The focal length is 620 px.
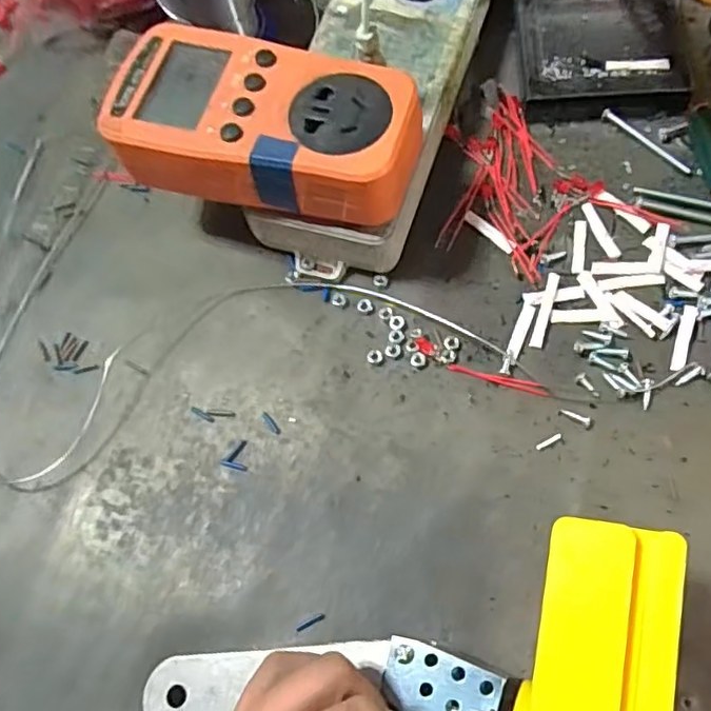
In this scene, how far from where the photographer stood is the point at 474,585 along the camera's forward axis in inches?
9.57

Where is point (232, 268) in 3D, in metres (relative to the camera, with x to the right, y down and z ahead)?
(-0.058, -0.041, 0.324)

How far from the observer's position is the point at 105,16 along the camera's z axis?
0.394 m

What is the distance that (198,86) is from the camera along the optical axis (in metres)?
0.286

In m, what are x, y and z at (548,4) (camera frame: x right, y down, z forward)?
(0.107, -0.190, 0.351)

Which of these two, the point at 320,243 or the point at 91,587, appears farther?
the point at 320,243

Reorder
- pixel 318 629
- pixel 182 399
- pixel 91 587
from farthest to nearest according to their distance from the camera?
pixel 182 399 → pixel 91 587 → pixel 318 629

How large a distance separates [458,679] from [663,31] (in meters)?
0.342

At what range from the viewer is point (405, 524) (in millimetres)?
258

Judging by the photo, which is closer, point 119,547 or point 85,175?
point 119,547

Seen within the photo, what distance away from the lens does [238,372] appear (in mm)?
302

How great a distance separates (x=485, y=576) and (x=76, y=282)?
242 mm

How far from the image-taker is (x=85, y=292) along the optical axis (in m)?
0.330

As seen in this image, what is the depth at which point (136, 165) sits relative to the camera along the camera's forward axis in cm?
29.2

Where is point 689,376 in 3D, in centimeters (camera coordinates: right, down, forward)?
(15.1, 0.9, 26.4)

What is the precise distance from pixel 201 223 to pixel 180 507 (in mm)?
146

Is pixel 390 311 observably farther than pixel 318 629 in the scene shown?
Yes

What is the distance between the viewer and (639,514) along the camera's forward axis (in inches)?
9.59

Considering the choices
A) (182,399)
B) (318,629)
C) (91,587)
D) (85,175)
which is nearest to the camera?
(318,629)

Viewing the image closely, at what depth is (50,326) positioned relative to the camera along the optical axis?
1.070 ft

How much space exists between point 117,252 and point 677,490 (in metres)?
0.288

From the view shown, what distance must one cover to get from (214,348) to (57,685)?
6.14 inches
